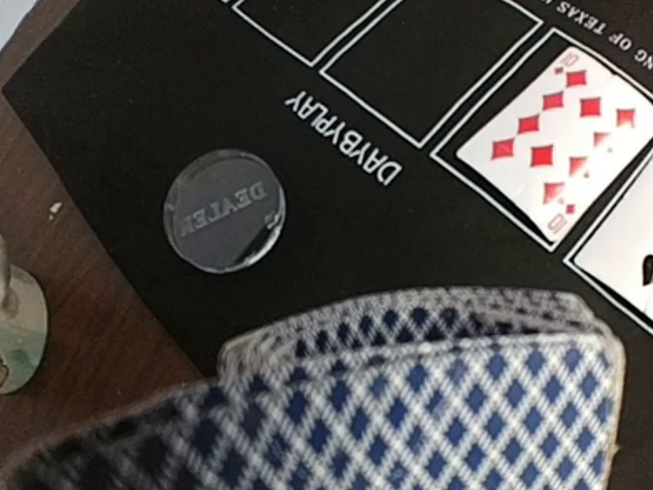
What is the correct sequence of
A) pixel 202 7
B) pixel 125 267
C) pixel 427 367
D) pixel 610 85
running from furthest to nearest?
1. pixel 202 7
2. pixel 125 267
3. pixel 610 85
4. pixel 427 367

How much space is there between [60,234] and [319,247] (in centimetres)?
16.4

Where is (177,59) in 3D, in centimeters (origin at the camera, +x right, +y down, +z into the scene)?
(-8.8, -10.6, 30.6)

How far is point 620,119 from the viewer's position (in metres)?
0.225

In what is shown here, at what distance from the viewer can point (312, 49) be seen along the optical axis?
0.943 feet

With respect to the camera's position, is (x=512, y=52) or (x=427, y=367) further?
(x=512, y=52)

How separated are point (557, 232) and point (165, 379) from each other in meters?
0.194

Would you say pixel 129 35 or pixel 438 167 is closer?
pixel 438 167

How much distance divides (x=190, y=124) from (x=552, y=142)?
0.184 m

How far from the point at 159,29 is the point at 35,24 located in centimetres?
15.1

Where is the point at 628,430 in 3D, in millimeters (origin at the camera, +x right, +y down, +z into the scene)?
(118, 75, 191)

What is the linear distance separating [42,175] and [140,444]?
0.331 metres

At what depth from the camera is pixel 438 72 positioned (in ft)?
0.863

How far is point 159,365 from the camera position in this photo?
0.265m

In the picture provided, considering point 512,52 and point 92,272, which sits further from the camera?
point 92,272

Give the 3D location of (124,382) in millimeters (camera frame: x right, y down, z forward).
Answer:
(-104, 68, 268)

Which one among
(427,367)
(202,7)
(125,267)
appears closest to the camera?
(427,367)

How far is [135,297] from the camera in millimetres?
279

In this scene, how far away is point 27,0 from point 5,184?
16.5cm

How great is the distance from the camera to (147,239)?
0.913 feet

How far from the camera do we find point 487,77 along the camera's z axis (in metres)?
0.254

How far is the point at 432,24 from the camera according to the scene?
0.894ft

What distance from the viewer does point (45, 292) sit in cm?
30.0
